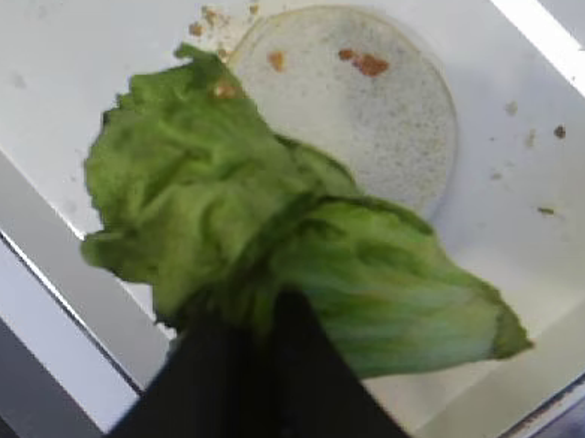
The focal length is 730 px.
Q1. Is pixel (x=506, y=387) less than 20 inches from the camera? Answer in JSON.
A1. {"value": true}

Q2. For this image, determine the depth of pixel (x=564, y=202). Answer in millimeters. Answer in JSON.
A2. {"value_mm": 253}

